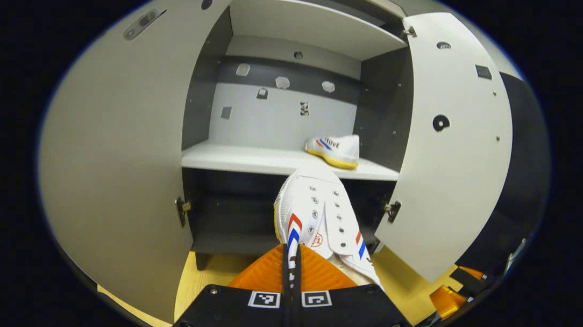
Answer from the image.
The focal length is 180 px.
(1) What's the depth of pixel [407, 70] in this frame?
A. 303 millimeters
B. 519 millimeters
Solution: A. 303 millimeters
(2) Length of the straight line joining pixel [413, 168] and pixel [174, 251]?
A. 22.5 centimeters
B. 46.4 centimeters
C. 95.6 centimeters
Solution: B. 46.4 centimeters
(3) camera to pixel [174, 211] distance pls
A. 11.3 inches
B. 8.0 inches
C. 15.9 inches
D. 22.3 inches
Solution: B. 8.0 inches
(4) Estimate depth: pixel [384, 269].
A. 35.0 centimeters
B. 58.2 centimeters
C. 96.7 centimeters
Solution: A. 35.0 centimeters
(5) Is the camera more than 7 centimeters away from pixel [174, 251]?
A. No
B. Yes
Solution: B. Yes
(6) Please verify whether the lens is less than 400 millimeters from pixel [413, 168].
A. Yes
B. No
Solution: A. Yes
